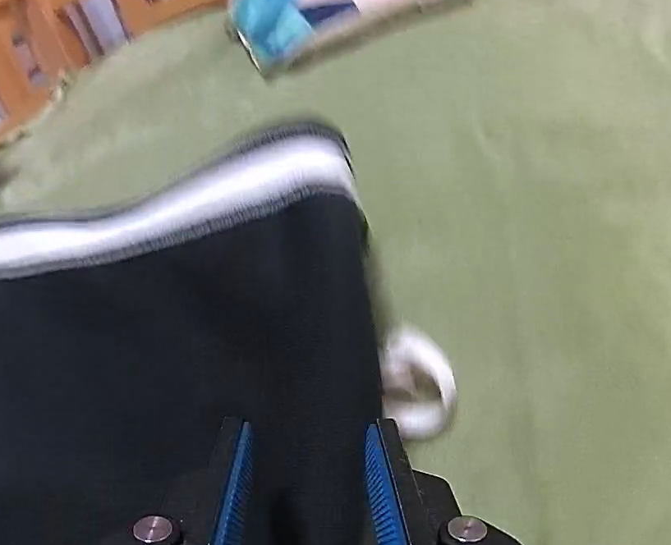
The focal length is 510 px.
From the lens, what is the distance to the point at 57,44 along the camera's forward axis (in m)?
1.031

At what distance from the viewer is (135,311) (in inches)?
9.89

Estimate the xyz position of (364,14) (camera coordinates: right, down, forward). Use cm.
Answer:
(4.1, -34.0, 60.4)

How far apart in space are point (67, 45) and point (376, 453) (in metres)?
1.323

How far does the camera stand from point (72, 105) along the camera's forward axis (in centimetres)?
92.0

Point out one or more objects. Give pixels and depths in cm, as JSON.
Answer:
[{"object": "pants", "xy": [151, 370], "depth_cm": 22.6}]

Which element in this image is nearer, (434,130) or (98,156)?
(434,130)

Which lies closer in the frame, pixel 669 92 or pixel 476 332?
pixel 476 332

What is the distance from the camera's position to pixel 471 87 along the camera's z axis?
0.441m

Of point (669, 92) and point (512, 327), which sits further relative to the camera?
point (669, 92)

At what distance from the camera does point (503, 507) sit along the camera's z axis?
0.572 ft

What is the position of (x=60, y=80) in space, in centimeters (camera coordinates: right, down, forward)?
(-66.8, -48.6, 105.2)

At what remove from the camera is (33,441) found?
0.701 feet

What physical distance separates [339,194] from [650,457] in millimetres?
185

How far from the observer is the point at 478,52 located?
50.1 cm

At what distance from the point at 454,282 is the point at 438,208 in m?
0.070

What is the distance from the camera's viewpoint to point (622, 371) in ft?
0.660

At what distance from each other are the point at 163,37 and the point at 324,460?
1.083m
